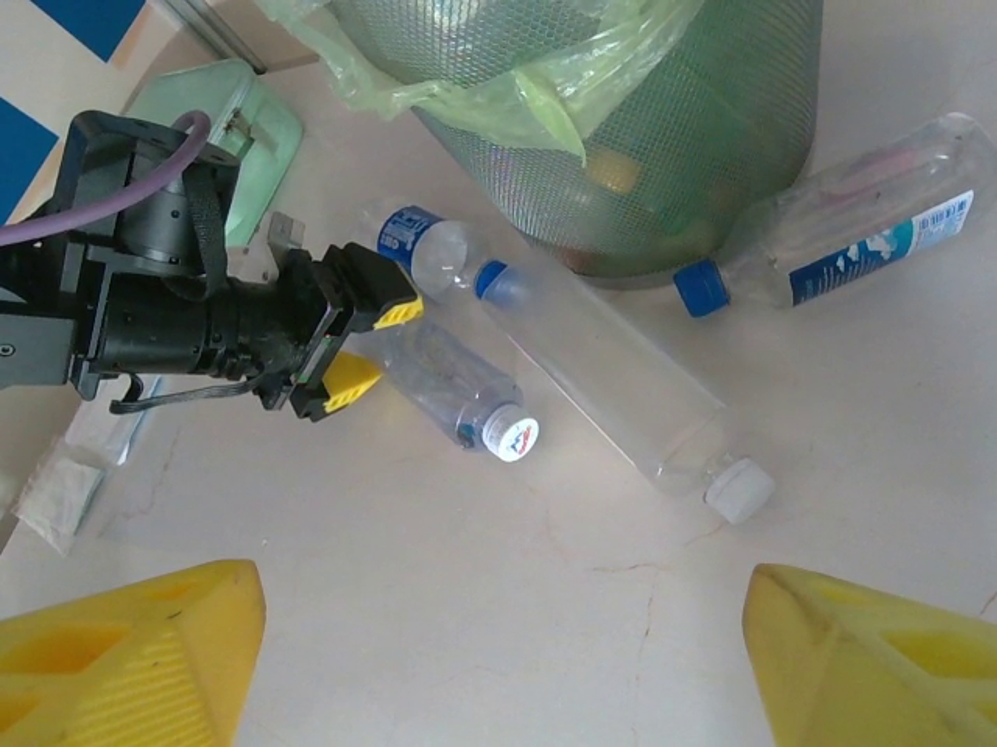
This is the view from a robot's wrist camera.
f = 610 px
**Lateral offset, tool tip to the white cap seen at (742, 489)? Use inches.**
4.6 inches right

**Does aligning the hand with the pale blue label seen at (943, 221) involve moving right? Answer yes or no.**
Yes

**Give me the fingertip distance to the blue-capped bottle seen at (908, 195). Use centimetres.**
Approx. 31.7 centimetres

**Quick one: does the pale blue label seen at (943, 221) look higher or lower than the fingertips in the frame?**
Higher

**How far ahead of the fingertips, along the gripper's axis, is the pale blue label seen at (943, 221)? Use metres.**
Approx. 0.245 metres

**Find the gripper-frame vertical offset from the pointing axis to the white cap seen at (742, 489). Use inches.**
4.4 inches down

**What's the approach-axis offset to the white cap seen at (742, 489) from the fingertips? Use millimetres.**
Approx. 171 millimetres

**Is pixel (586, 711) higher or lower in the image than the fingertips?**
Lower

